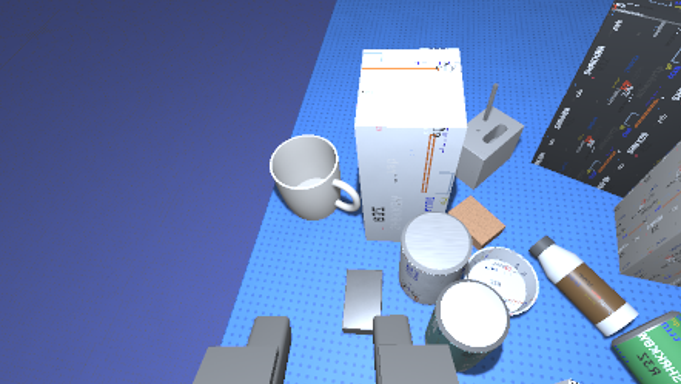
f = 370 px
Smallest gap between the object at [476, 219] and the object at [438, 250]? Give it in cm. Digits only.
4.1
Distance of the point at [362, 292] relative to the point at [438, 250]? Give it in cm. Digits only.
11.8
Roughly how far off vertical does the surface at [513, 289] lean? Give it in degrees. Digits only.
90
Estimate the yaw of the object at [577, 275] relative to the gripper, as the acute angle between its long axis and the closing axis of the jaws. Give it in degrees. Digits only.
58
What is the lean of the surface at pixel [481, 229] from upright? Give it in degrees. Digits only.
89
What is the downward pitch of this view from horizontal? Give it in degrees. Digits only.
56
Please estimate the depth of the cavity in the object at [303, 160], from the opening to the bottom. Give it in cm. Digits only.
8.9
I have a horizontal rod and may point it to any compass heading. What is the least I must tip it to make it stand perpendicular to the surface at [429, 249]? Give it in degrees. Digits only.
90
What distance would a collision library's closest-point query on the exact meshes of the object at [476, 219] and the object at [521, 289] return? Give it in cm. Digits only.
0.9
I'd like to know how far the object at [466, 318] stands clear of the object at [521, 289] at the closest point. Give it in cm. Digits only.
1.4
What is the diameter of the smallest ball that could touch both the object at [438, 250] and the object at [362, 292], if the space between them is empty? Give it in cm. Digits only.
2.0
